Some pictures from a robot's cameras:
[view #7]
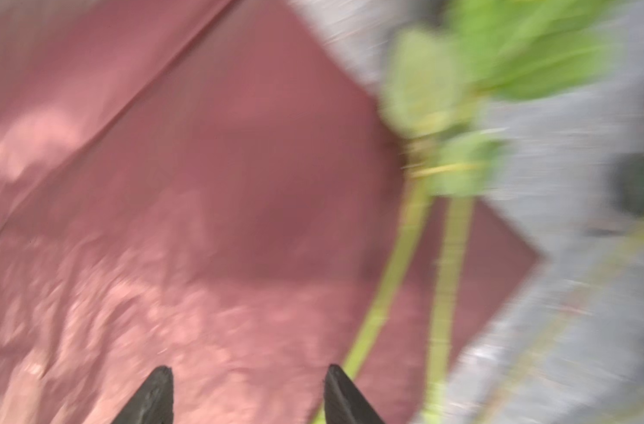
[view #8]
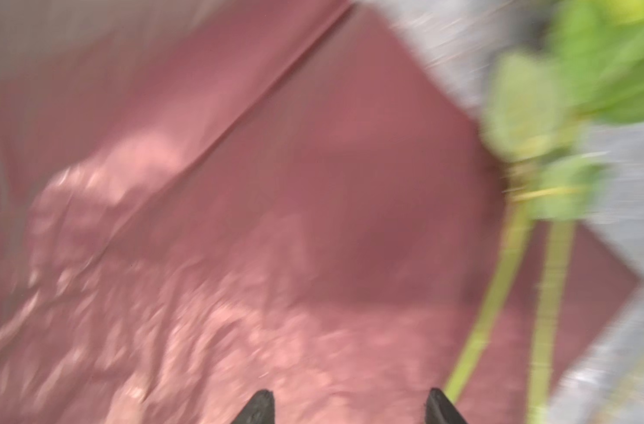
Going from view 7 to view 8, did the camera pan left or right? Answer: left
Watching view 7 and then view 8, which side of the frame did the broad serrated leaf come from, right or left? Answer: left
